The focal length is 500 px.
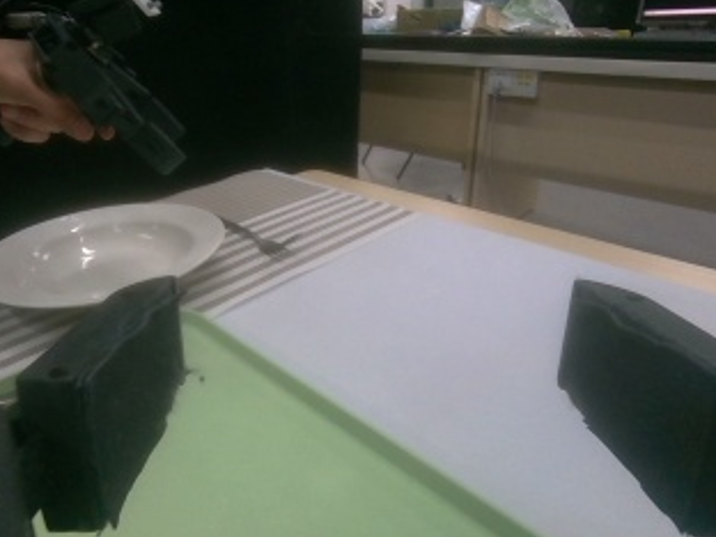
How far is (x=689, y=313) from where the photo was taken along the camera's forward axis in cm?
39.6

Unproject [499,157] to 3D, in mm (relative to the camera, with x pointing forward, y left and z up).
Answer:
(1460, -403, 320)

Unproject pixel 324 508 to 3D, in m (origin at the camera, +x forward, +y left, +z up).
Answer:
(0.234, 0.016, -0.113)

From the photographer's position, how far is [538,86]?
4.327 feet

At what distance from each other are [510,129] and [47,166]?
1162mm

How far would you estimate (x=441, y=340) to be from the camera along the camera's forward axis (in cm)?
36.4

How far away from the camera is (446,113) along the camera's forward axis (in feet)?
5.018

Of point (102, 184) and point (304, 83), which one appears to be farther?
point (304, 83)

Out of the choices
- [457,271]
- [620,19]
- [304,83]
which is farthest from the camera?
[620,19]

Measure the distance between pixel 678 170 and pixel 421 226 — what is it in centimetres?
92.4

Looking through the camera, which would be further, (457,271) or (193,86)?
(193,86)

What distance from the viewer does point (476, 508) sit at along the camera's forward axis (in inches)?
9.01

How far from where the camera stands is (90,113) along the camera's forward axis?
34.0 cm

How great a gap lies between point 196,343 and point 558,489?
24.3 centimetres

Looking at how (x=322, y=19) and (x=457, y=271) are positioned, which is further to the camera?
(x=322, y=19)

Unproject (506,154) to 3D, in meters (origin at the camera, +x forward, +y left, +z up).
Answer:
(1.444, -0.418, 0.323)

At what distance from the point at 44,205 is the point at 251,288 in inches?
16.76

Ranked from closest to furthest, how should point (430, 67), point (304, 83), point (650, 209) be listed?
point (304, 83) < point (650, 209) < point (430, 67)

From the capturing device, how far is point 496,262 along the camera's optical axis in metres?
0.471

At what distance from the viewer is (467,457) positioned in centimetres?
26.8

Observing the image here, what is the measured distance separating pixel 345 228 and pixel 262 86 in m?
0.487

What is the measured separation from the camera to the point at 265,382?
1.030ft

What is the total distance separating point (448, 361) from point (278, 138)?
2.414ft
